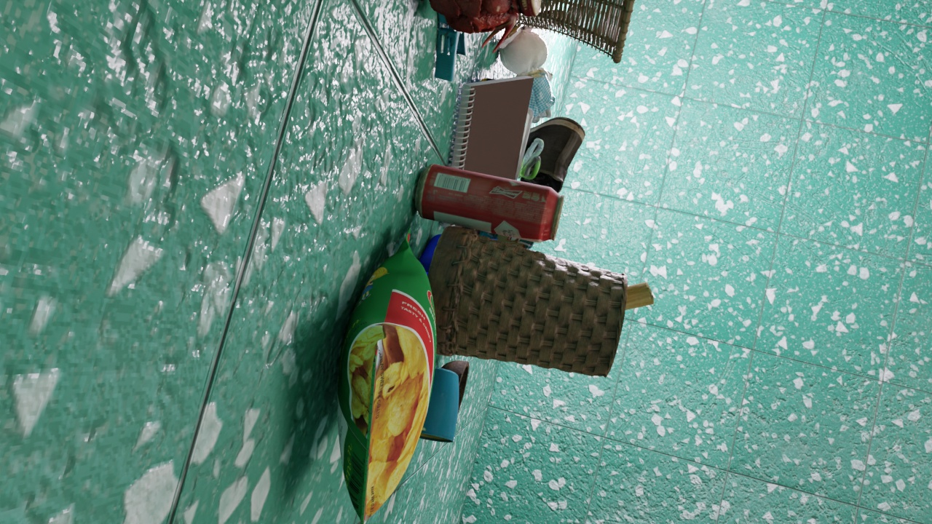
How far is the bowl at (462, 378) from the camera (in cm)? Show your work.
Edge pixels: (441, 366), (460, 407)
Actual size ~ 8.2 cm
Apparent size = sqrt((460 - 441)**2 + (407 - 366)**2) = 45 px
Focal length ~ 670 px
Depth = focal length * actual size / apparent size = 670 * 8.2 / 45 = 122.1 cm
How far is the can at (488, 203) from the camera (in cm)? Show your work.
Edge pixels: (415, 190), (559, 218)
Actual size ~ 17.3 cm
Apparent size = sqrt((559 - 415)**2 + (218 - 190)**2) = 147 px
Depth = focal length * actual size / apparent size = 670 * 17.3 / 147 = 78.9 cm
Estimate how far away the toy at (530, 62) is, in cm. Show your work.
Edge pixels: (509, 36), (551, 116)
Actual size ~ 15.1 cm
Apparent size = sqrt((551 - 509)**2 + (116 - 36)**2) = 90 px
Depth = focal length * actual size / apparent size = 670 * 15.1 / 90 = 112.4 cm
